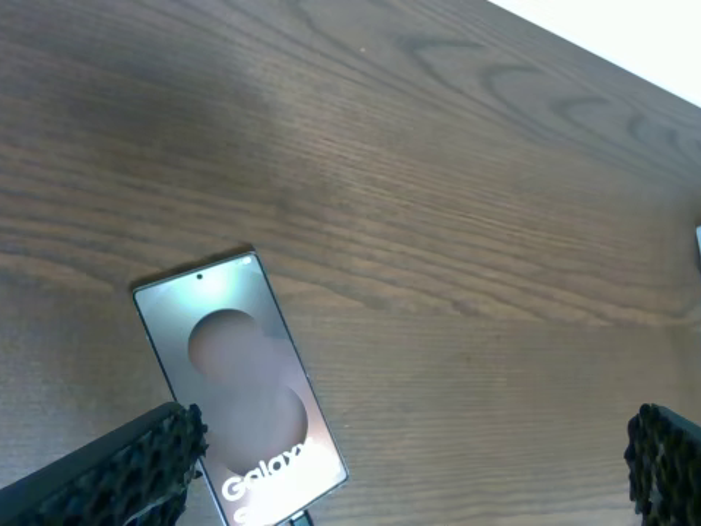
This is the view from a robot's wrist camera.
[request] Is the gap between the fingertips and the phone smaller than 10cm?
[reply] No.
